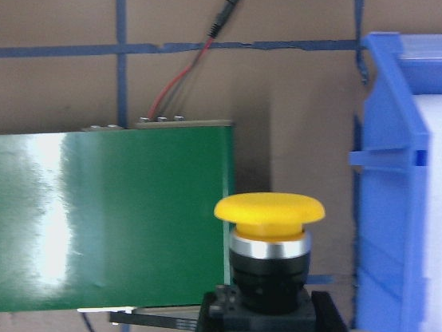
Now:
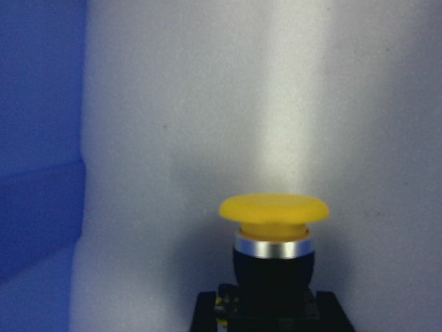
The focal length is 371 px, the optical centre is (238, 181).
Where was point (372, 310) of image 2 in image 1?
out of view
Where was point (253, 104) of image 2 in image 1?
out of view
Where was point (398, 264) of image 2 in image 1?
out of view
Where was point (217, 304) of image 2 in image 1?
on the gripper
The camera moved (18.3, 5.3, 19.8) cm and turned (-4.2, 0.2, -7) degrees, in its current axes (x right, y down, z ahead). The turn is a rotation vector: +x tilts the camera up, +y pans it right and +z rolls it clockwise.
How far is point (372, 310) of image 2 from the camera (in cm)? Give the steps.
In image 1: out of view, so can't triangulate
Estimated depth ≈ 16.4 cm
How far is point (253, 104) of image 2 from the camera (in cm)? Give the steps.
In image 1: out of view, so can't triangulate
Estimated depth ≈ 15.3 cm
